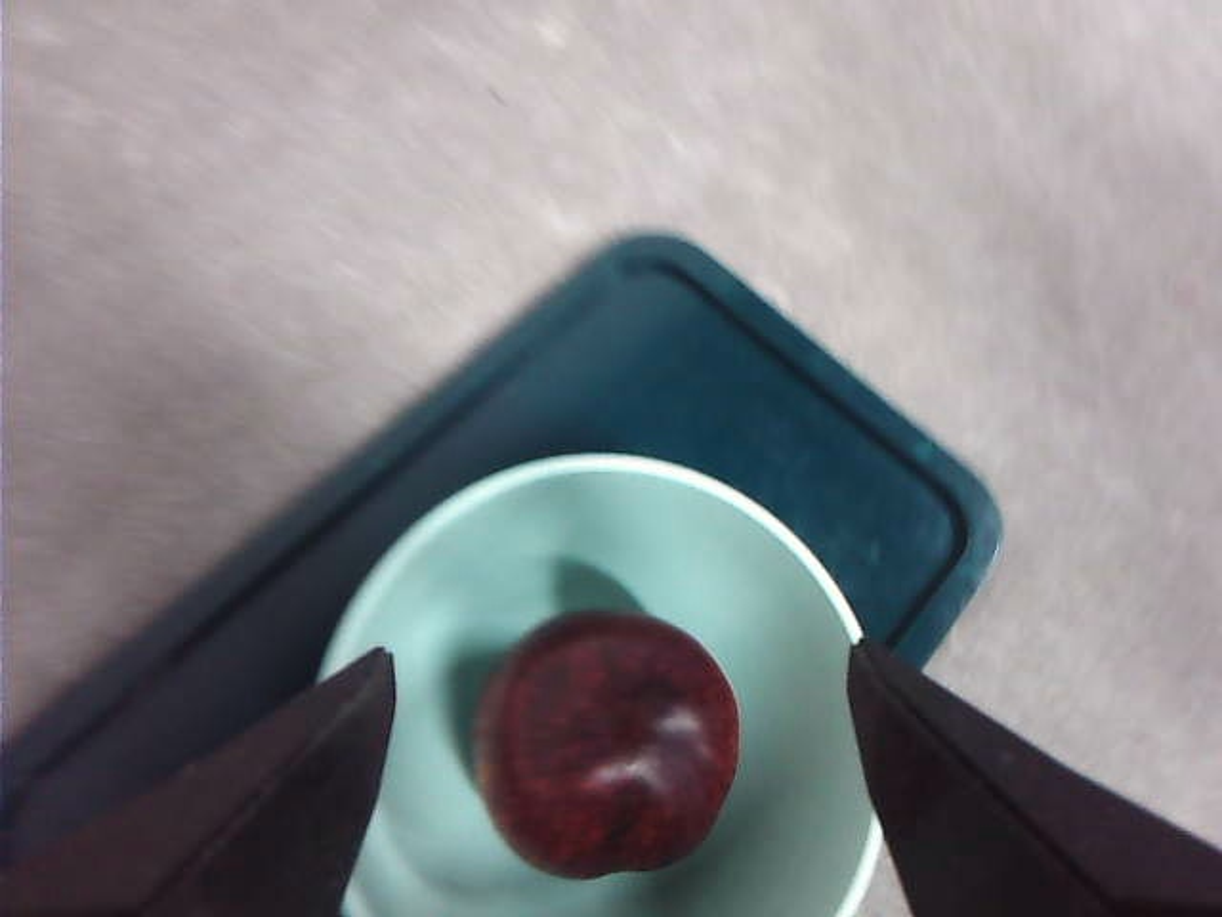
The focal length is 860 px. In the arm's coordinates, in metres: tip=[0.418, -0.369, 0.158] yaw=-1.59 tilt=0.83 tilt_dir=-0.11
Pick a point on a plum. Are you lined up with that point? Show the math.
Plum: at (606, 744)
Spot straight below the gripper: (598, 744)
Gap right in the picture ≈ 0.002 m
Gap up in the picture ≈ 0.000 m
Picture right, in the arm's axes = (cos(yaw), sin(yaw)) = (cos(-1.59), sin(-1.59)) = (-0.019, -1.000)
Picture up, in the arm's axes = (-sin(yaw), cos(yaw)) = (1.000, -0.019)
Move = gap right × picture right + gap up × picture up = 0.002 × (-0.019, -1.000) + 0.000 × (1.000, -0.019) = (0.000, -0.002) m
New position = tip + move = (0.418, -0.369) + (0.000, -0.002) = (0.418, -0.371) m
Distance to move = √(0.000² + (-0.002)²) = 0.002 m
Lined up (within 0.02 m)? 0.002 < 0.02, so yes
